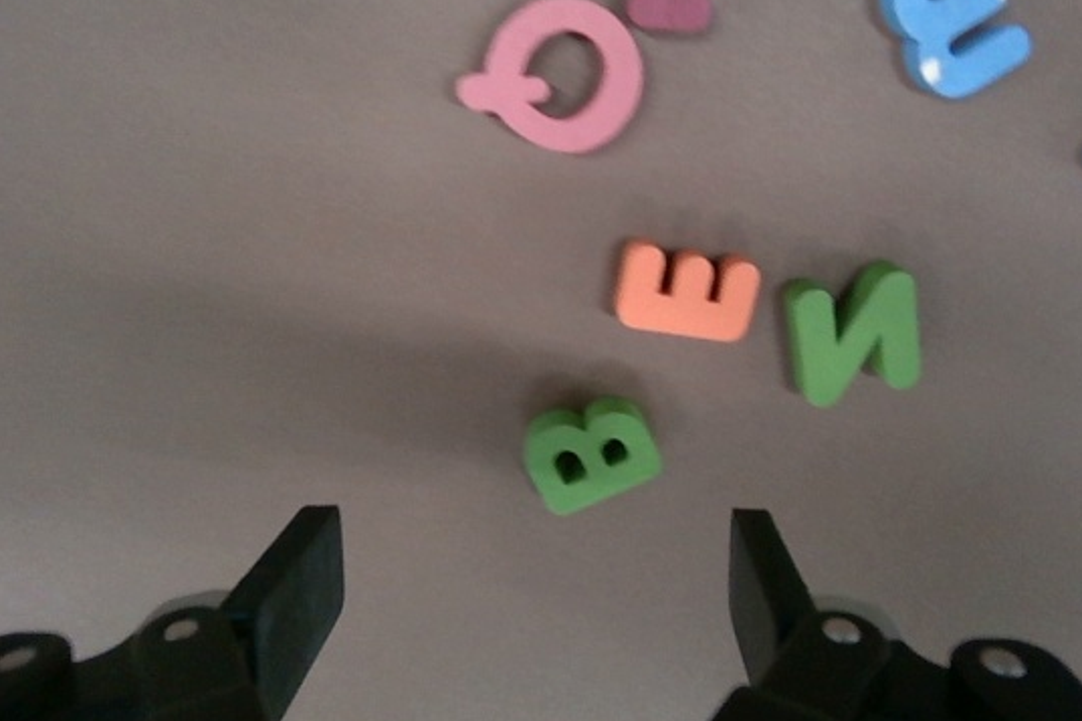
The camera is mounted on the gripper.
How wide is the small green letter at <588, 459>, for grasping purposes?
a. 1.7 cm b. 3.1 cm
b
